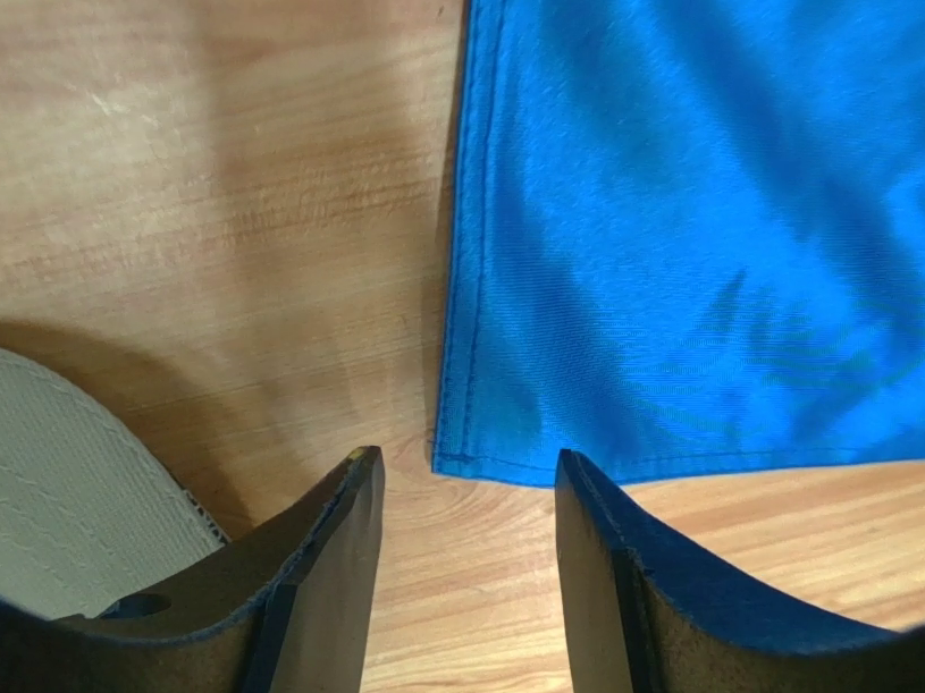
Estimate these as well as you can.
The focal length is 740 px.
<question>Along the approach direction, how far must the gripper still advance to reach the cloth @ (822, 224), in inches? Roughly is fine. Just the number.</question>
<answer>2</answer>
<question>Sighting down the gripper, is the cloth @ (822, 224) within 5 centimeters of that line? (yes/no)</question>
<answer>no</answer>
